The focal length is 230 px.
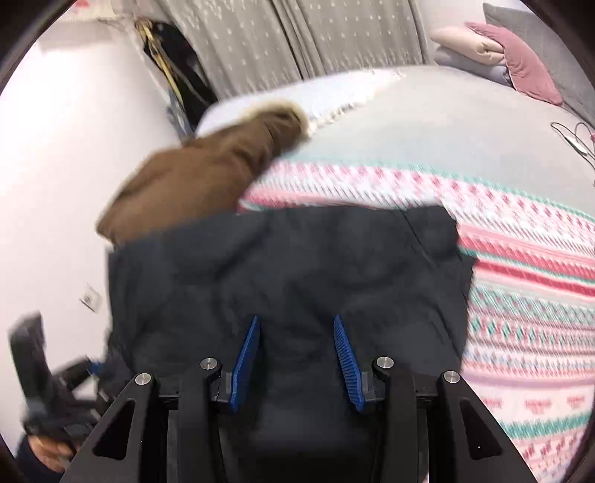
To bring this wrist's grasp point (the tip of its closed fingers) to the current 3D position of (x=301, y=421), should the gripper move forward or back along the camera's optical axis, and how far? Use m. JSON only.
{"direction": "back", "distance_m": 0.037}

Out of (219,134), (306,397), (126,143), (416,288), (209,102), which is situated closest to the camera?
(306,397)

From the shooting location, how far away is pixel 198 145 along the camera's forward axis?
0.399 metres

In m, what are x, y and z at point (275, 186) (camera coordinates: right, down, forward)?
(-0.039, -0.131, 0.381)

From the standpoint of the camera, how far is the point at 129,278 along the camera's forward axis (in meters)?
0.149

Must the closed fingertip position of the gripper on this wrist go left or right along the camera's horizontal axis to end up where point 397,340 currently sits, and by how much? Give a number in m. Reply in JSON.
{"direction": "right", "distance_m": 0.052}

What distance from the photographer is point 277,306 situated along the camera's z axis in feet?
0.418

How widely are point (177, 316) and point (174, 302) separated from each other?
0.010m

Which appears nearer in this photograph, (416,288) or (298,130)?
(416,288)

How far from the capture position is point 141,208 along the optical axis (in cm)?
31.0

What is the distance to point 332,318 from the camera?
0.403 feet

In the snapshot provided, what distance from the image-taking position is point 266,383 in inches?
4.28

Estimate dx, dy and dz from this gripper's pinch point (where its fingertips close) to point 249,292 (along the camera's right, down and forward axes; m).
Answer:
(-0.030, -0.019, 0.006)

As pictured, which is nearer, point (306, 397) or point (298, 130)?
point (306, 397)

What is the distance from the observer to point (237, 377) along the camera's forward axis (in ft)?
0.229

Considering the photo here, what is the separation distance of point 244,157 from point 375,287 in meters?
0.334

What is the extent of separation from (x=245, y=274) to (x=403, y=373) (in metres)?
0.106

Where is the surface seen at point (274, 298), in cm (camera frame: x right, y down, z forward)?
(-1.3, 2.1, 12.9)

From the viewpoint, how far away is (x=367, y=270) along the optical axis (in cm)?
12.9

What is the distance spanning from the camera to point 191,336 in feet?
0.421

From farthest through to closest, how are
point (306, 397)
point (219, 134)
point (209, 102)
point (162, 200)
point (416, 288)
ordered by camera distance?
point (209, 102) > point (219, 134) > point (162, 200) > point (416, 288) > point (306, 397)

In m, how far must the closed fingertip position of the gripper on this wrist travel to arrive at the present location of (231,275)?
0.054

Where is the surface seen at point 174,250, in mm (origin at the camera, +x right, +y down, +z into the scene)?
(-91, -9, 152)

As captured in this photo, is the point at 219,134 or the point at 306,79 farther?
the point at 306,79

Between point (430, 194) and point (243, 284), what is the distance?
0.929ft

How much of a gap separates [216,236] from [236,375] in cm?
10.7

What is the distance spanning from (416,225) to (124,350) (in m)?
0.240
